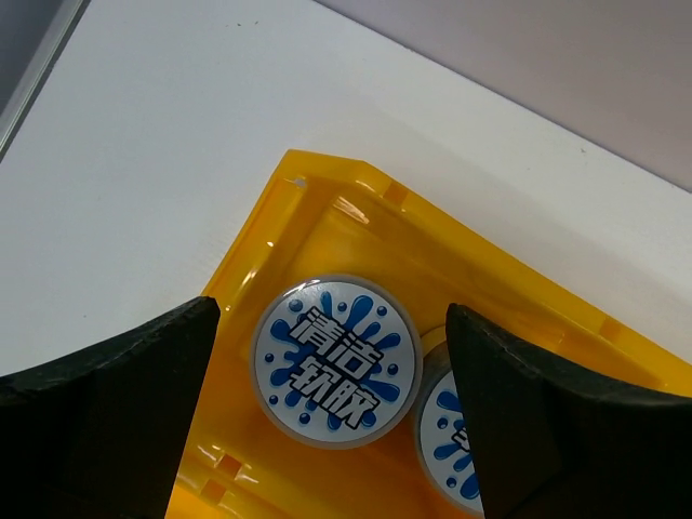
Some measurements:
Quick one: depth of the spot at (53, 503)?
The distance from the camera to the spot at (53, 503) is 7.3 cm.
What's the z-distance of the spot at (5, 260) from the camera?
The spot at (5, 260) is at a depth of 23.3 cm.
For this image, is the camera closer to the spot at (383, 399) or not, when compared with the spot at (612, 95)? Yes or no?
yes
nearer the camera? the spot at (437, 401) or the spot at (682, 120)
Between the spot at (682, 120) and the spot at (437, 401), the nearer to the camera turns out to be the spot at (437, 401).
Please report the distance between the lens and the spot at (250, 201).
The spot at (250, 201) is at a depth of 23.0 cm.
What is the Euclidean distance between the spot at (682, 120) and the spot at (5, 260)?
The vector from the spot at (682, 120) to the spot at (5, 260) has a length of 34.1 cm.
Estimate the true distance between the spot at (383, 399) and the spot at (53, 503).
The distance separating the spot at (383, 399) and the spot at (53, 503) is roughly 10.5 cm.
